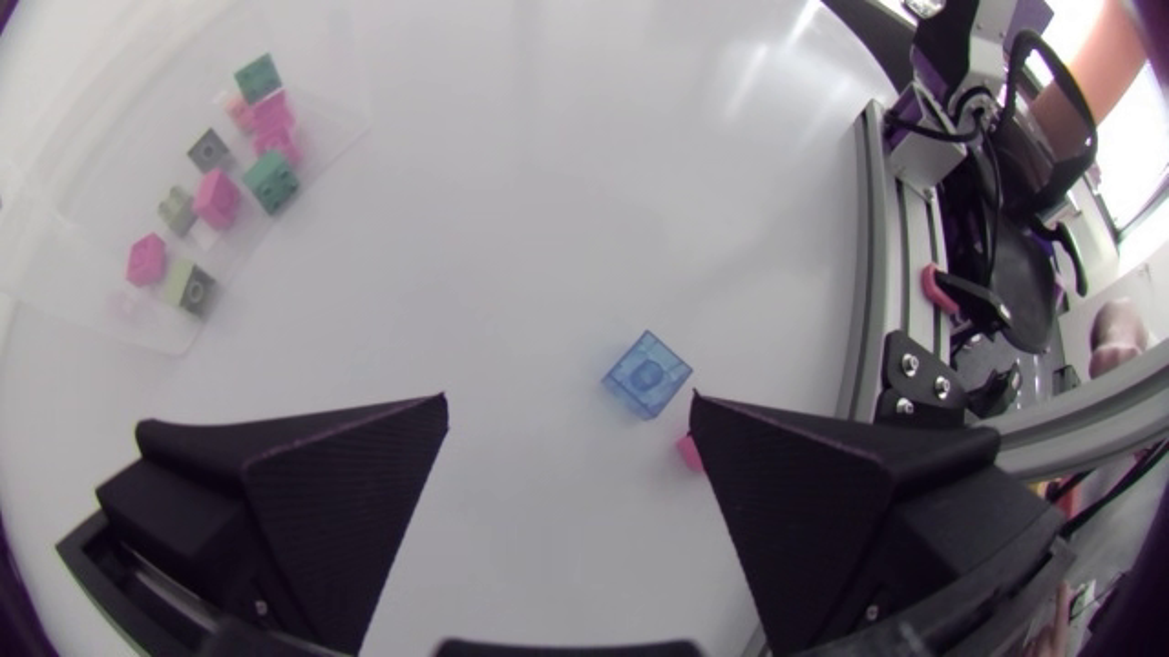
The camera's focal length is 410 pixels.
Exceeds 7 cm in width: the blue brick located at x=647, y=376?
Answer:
no
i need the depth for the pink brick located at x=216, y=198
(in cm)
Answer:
Approximately 21.0 cm.
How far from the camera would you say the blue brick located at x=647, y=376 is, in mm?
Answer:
Maybe 195 mm.
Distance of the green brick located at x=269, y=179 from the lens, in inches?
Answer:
Its depth is about 8.2 in.
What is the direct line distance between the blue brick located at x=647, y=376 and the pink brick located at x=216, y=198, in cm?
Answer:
30.8 cm
